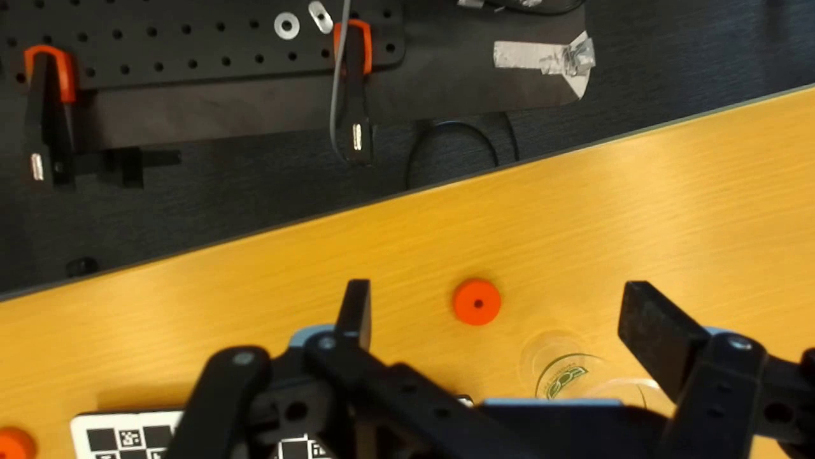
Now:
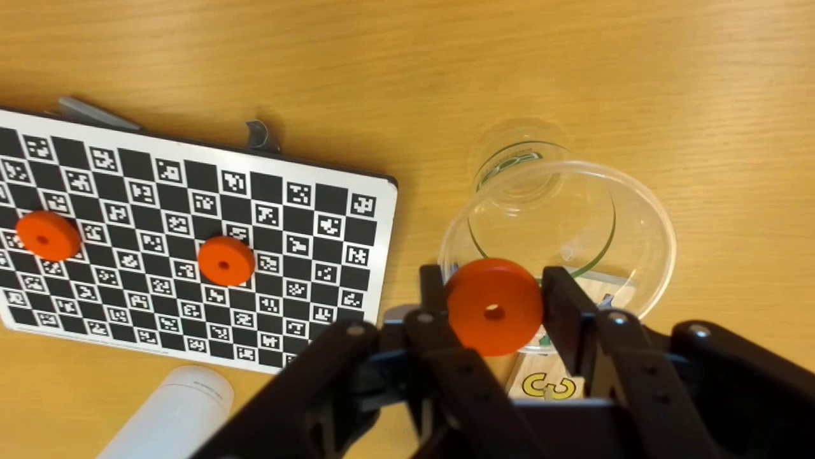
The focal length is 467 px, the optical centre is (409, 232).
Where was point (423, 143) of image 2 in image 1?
[482, 363]
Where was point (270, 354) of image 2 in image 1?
out of view
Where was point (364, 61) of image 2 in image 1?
[432, 316]
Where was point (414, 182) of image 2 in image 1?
[479, 393]
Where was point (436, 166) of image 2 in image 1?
[495, 377]
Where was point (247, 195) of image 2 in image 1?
hidden
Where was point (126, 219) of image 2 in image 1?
out of view
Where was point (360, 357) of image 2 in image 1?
on the gripper
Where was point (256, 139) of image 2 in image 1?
hidden
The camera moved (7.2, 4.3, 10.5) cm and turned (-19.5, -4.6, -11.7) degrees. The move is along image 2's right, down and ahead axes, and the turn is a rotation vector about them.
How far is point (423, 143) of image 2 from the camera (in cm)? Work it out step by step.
Same point in image 1: (482, 363)
Lens distortion: small
With the camera's turn undone = (482, 363) rotated by (19.5, 4.6, 11.7) degrees = (506, 218)
Shift in x = 506 - 423 = 83 px
Pixels from centre = 506 - 409 = 97 px
Depth = (focal length * move right - pixels from centre * move ahead) / shift = (467 * 7.2 - 97 * 10.5) / 83 = (3362.4 - 1018.5) / 83 = 2343.9 / 83 = 28.2 cm
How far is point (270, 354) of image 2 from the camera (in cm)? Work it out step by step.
Same point in image 1: out of view, so can't triangulate
Depth by eye: about 37.7 cm
